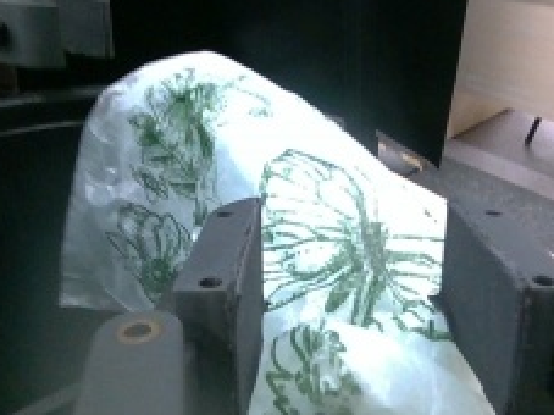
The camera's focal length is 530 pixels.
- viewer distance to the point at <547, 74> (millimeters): 1567
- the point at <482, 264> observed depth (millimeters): 89
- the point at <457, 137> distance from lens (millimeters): 2065
